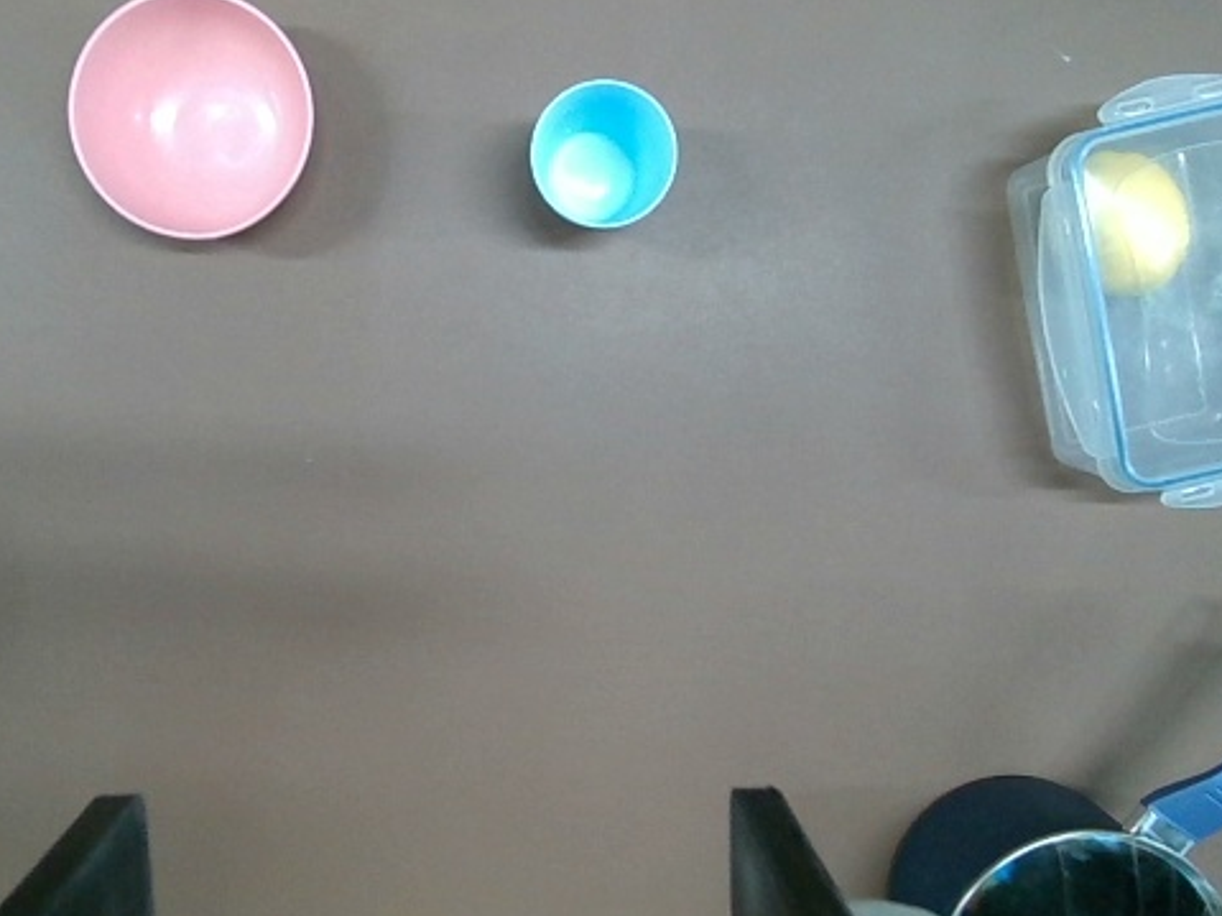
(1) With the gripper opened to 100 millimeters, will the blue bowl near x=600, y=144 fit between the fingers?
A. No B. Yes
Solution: B. Yes
